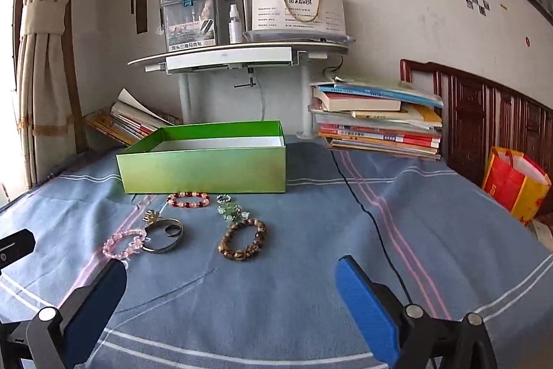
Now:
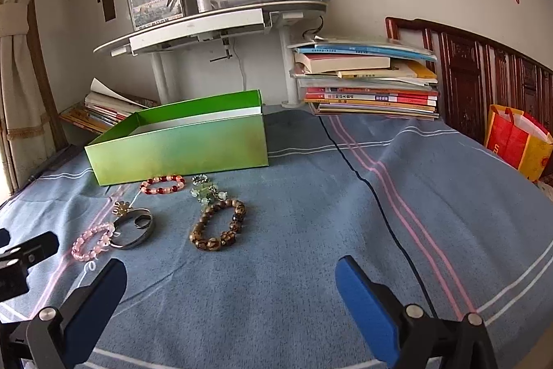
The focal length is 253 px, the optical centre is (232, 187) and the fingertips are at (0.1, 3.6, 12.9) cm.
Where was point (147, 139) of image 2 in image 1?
[177, 156]
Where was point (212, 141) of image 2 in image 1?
[236, 165]
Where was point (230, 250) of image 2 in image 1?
[253, 262]
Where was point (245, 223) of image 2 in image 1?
[266, 240]
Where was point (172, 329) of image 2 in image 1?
[205, 322]
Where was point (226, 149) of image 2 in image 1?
[249, 174]
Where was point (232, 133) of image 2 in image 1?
[255, 160]
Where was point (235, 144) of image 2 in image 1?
[258, 171]
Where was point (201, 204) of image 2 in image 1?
[226, 221]
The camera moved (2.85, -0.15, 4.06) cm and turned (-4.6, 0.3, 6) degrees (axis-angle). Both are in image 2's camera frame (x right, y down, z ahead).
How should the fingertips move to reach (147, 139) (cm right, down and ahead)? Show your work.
Same point in image 1: (177, 156)
Lens distortion: too large to triangulate
Estimated depth ≈ 32.7 cm
Right of the camera ≈ -11.7 cm
Down from the camera ≈ -6.7 cm
Offset = (right, down, depth) - fingertips = (-11.7, -6.7, 32.7) - (0.1, 3.6, 12.9) = (-11.8, -10.3, 19.8) cm
Between the fingers? no
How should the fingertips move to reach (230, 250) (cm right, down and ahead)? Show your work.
Same point in image 1: (253, 262)
Lens distortion: small
Corrected for the turn = (253, 262) rotated by (4.6, -0.3, -6) degrees = (258, 238)
Disparity in x = 258 - 230 = 28 px
Pixels from centre = 258 - 232 = 26 px
Depth = (focal length · move right - pixels from centre · move ahead) / disparity = (253 · 2.85 - 26 · 4.06) / 28 = (721.05 - 105.56) / 28 = 615.49 / 28 = 22.0 cm
Right of the camera = (x - centre x) · depth / focal length = (230 - 232) · 22.0 / 253 = -0.2 cm
Down from the camera = (y - centre y) · depth / focal length = (250 - 187) · 22.0 / 253 = 5.5 cm
Offset = (right, down, depth) - fingertips = (-0.2, 5.5, 22.0) - (0.1, 3.6, 12.9) = (-0.3, 1.9, 9.1) cm
Between the fingers? no
